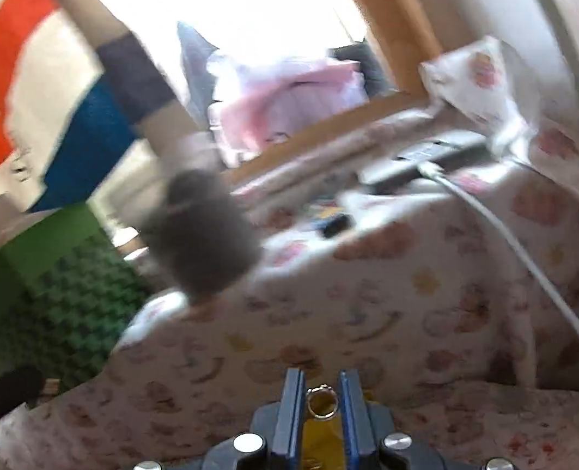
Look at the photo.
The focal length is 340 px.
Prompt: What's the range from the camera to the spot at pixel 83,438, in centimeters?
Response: 29.1cm.

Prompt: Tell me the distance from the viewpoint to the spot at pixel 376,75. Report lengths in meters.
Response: 0.331m.

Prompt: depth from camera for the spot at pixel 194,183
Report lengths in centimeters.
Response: 21.8cm.

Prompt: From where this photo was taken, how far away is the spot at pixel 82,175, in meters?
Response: 0.278m.

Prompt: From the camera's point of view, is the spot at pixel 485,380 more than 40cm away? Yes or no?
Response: No.

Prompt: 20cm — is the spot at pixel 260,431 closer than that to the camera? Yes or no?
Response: Yes.

